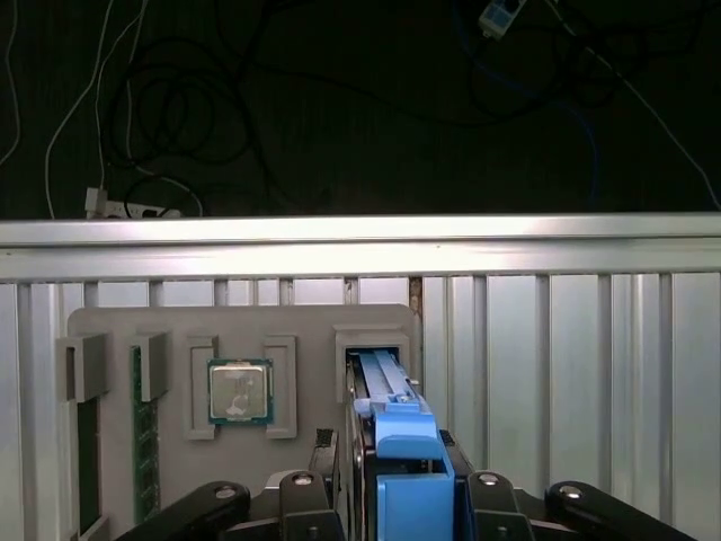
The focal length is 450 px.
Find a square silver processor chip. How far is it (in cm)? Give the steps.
Position in the image: (241, 395)
Edge pixels: (240, 361), (240, 423)
Apparent size = 423 − 361 = 62 px
True size ≈ 3.6 cm
Distance from the camera = focal length × true size ÷ apparent size = 450 × 3.6 ÷ 62 = 26.1 cm
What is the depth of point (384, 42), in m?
1.09
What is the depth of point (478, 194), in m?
1.11
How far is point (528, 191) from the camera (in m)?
1.12
